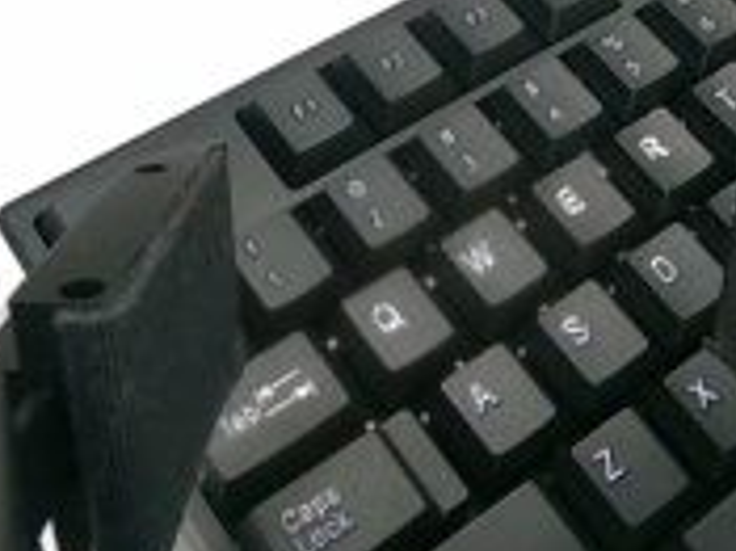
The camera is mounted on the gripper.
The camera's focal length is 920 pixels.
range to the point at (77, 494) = 8.0 centimeters.
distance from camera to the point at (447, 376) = 13.6 centimeters.
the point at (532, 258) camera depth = 14.5 centimeters.
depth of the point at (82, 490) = 8.0 centimeters.
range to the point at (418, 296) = 14.2 centimeters.
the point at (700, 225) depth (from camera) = 15.2 centimeters.
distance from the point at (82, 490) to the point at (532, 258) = 8.6 centimeters.
